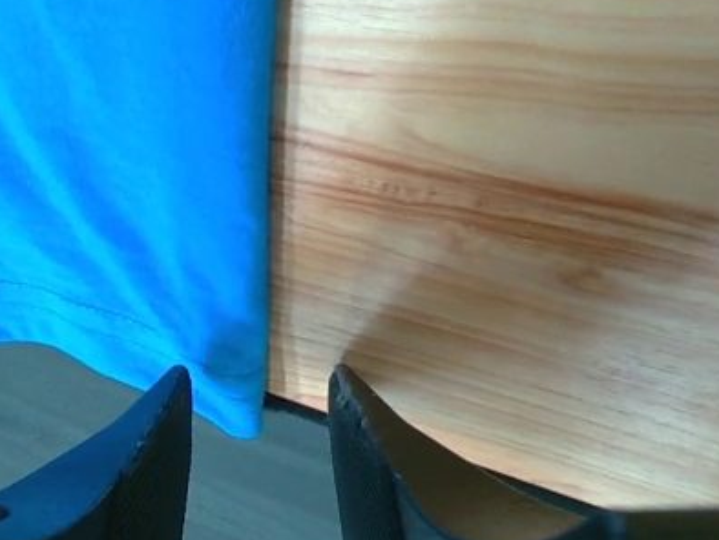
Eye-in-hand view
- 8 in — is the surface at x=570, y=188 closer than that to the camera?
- yes
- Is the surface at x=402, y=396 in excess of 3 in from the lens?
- yes
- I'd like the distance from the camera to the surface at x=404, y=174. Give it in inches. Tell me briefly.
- About 4.4 in.
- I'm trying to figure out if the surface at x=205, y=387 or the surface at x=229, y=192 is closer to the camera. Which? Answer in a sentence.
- The surface at x=229, y=192 sits closer.
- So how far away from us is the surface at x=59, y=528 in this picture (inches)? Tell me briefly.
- Looks like 2.5 in.
